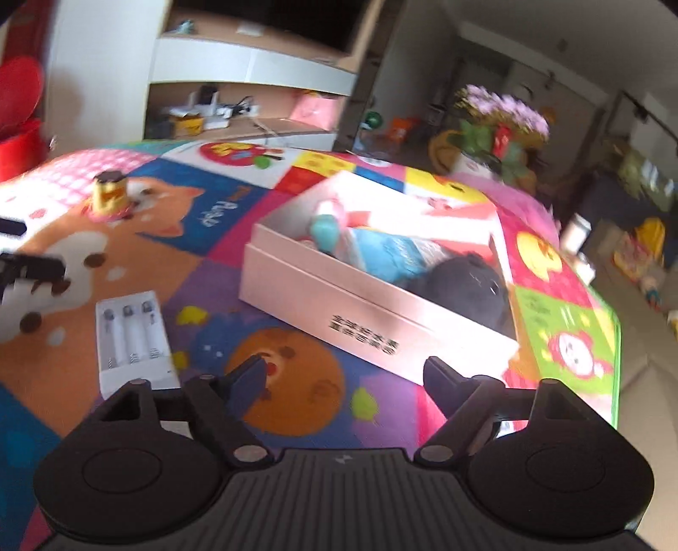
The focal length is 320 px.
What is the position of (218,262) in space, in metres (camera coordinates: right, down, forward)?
(-0.112, -0.021, 0.266)

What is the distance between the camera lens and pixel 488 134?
108.9 centimetres

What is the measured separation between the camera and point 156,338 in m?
0.168

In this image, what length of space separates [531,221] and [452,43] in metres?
5.354

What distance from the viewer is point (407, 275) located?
0.263 m

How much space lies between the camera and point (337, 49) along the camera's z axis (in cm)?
186.4

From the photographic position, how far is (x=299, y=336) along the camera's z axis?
0.229 m

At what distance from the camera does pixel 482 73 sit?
4.344 meters

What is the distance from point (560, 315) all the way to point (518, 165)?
950 millimetres

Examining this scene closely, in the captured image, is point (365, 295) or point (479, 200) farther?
point (479, 200)

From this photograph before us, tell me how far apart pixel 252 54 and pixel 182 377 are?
1.645m

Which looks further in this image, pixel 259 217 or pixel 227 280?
pixel 259 217

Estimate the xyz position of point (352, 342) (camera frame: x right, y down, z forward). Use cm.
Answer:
(0.6, 4.0, 22.1)

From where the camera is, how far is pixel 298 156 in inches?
20.48

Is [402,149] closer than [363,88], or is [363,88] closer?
[363,88]

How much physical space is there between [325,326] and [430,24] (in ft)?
15.368

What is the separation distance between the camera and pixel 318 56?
179.2 centimetres
